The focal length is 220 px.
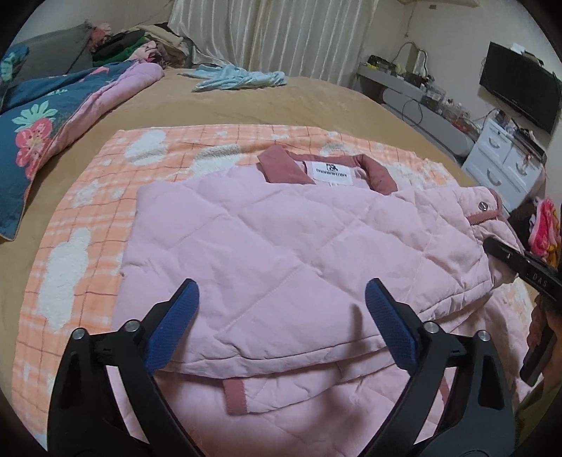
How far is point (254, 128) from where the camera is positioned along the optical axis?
18.24 inches

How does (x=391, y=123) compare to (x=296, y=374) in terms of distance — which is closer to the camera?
(x=296, y=374)

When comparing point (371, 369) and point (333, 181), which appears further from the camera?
point (333, 181)

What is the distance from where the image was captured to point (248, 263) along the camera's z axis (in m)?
0.146

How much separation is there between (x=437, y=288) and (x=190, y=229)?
0.207 meters

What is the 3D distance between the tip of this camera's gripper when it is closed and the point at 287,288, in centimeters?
1.1

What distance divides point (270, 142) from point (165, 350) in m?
0.401

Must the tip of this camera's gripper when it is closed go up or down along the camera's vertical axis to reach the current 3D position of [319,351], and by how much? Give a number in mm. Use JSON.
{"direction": "down", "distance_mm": 43}

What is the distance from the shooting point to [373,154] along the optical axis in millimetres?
474

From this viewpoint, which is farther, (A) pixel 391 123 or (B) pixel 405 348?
(A) pixel 391 123

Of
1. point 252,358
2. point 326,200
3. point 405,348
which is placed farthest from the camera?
point 326,200

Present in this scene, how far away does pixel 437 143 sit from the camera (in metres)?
1.301

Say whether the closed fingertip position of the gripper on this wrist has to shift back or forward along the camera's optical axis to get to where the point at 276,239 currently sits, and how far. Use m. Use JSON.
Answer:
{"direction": "forward", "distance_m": 0.033}

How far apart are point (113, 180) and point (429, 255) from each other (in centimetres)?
44.4

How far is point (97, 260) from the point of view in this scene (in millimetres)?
188

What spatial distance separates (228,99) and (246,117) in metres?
0.204

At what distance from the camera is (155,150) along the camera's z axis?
1.141ft

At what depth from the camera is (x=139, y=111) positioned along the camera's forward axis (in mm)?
508

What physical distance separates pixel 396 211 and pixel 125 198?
35.0 cm

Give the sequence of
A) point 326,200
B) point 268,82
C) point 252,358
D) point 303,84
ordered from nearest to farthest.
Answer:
point 252,358
point 326,200
point 268,82
point 303,84

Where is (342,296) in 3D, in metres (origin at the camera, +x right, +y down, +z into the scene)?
(0.042, 0.048, 0.135)

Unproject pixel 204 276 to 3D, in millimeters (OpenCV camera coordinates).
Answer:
(-52, 36, 139)

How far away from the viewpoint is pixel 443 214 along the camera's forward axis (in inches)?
7.43

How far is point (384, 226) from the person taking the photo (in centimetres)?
17.6

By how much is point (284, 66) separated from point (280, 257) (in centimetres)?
263.4

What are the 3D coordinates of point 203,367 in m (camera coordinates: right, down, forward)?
(-0.047, 0.089, 0.106)

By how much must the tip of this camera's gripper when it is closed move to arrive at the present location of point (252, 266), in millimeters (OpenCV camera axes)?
(-19, -6, 15)
